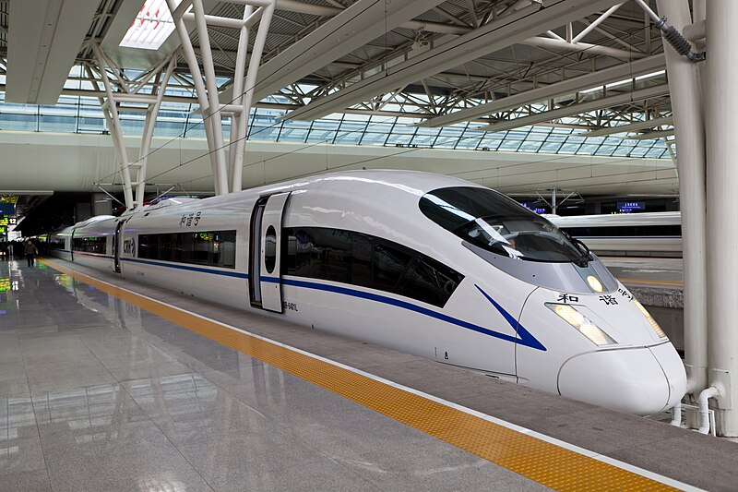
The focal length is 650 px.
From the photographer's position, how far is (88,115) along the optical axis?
35375 millimetres

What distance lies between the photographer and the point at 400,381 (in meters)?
5.89

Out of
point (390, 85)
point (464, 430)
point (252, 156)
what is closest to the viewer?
point (464, 430)

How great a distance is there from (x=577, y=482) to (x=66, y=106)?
36533 millimetres

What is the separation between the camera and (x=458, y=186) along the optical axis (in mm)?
7918

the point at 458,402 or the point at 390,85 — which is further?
the point at 390,85

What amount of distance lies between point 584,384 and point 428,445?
1998 mm

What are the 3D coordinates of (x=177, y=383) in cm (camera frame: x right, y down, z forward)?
(-179, 128, 604)

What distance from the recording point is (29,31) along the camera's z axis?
1794 cm

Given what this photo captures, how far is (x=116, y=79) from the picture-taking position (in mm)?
29406

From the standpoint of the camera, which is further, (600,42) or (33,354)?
(600,42)

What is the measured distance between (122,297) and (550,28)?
475 inches

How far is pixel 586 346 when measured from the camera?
5.61m

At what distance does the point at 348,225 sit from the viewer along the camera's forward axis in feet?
27.6

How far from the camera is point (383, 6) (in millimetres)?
15523

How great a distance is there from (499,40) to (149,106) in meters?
18.7

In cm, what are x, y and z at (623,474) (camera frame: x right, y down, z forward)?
(146, 131, 372)

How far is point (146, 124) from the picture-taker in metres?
31.5

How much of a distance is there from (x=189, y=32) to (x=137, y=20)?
255cm

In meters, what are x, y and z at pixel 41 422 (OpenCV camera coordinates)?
(-2.49, 1.34, 4.92)

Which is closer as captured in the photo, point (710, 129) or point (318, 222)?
point (710, 129)

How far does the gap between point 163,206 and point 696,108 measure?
47.3 feet

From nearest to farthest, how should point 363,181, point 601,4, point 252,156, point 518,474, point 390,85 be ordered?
point 518,474 → point 363,181 → point 601,4 → point 390,85 → point 252,156
